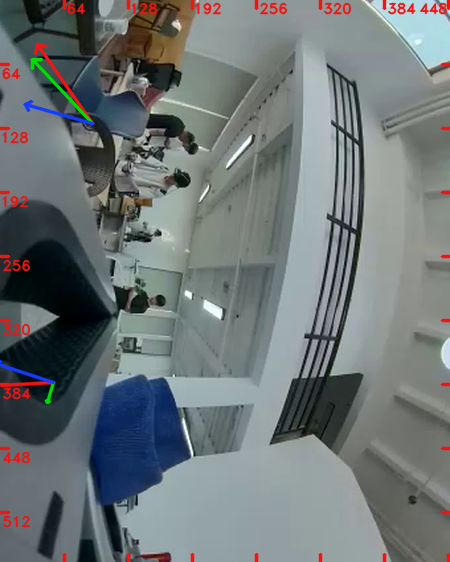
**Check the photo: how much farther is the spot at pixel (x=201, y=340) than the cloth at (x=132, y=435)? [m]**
4.66 meters

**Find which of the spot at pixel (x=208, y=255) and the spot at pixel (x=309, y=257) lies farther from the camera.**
the spot at pixel (x=208, y=255)

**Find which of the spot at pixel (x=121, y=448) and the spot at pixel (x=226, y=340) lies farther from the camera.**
the spot at pixel (x=226, y=340)

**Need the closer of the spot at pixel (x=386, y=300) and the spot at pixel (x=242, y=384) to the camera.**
the spot at pixel (x=242, y=384)

